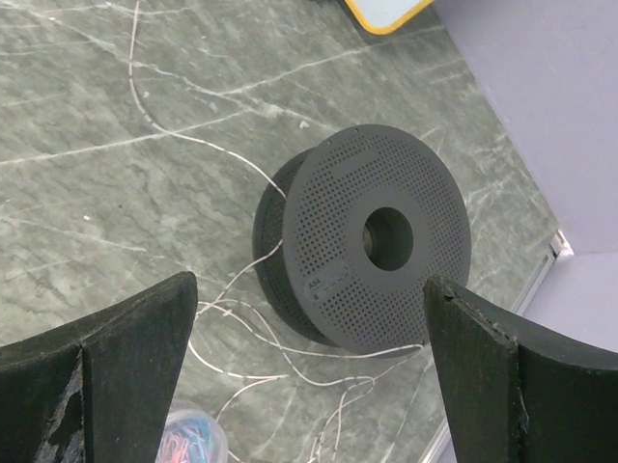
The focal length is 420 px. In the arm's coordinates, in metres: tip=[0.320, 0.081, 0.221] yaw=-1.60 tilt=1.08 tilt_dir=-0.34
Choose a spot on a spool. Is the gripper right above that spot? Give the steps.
Spool: at (382, 238)
Going straight down, the gripper lands at: (186, 283)
Gap right in the picture ~ 0.172 m
Gap up in the picture ~ 0.042 m
Picture right, in the arm's axes = (cos(yaw), sin(yaw)) = (cos(-1.60), sin(-1.60)) = (-0.029, -1.000)
Picture up, in the arm's axes = (-sin(yaw), cos(yaw)) = (1.000, -0.029)
Move = gap right * picture right + gap up * picture up = 0.172 * (-0.029, -1.000) + 0.042 * (1.000, -0.029) = (0.037, -0.173) m
Goal = tip + move = (0.320, 0.081) + (0.037, -0.173) = (0.357, -0.092) m
Distance to move = sqrt(0.037**2 + (-0.173)**2) = 0.177 m
Lined up (within 0.02 m)? 0.177 >= 0.02, so no
